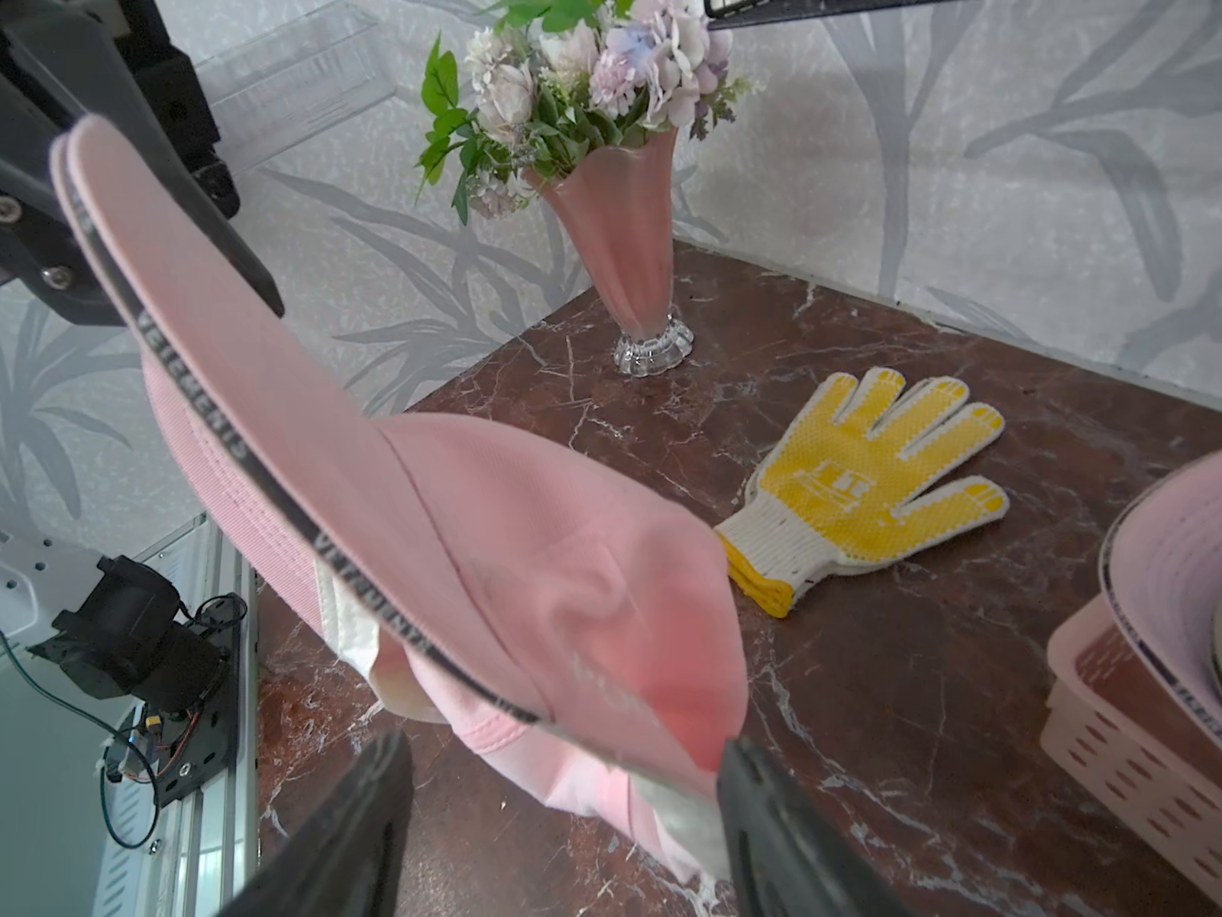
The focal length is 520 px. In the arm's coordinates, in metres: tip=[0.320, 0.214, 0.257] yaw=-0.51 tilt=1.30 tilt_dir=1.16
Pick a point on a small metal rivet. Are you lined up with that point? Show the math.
Small metal rivet: pixel (0, 212)
Where the gripper would land, going straight down: below the picture
Error right in the picture ≈ -0.120 m
Error up in the picture ≈ 0.102 m
Picture right, in the arm's axes = (cos(yaw), sin(yaw)) = (cos(-0.51), sin(-0.51)) = (0.873, -0.488)
Picture up, in the arm's axes = (-sin(yaw), cos(yaw)) = (0.488, 0.873)
Move = error right × picture right + error up × picture up = -0.120 × (0.873, -0.488) + 0.102 × (0.488, 0.873) = (-0.055, 0.148) m
New position = tip + move = (0.320, 0.214) + (-0.055, 0.148) = (0.265, 0.362) m
Distance to move = √((-0.055)² + 0.148²) = 0.158 m
Lined up (within 0.02 m)? 0.158 ≥ 0.02, so no
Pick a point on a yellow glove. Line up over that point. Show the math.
Yellow glove: pixel (835, 513)
Where the gripper would land, going straight down: below the picture
Error right in the picture ≈ 0.123 m
Error up in the picture ≈ 0.215 m
Picture right, in the arm's axes = (cos(yaw), sin(yaw)) = (cos(-0.51), sin(-0.51)) = (0.873, -0.488)
Picture up, in the arm's axes = (-sin(yaw), cos(yaw)) = (0.488, 0.873)
Move = error right × picture right + error up × picture up = 0.123 × (0.873, -0.488) + 0.215 × (0.488, 0.873) = (0.212, 0.128) m
New position = tip + move = (0.320, 0.214) + (0.212, 0.128) = (0.532, 0.342) m
Distance to move = √(0.212² + 0.128²) = 0.248 m
Lined up before the move (within 0.02 m)? 0.248 ≥ 0.02, so no
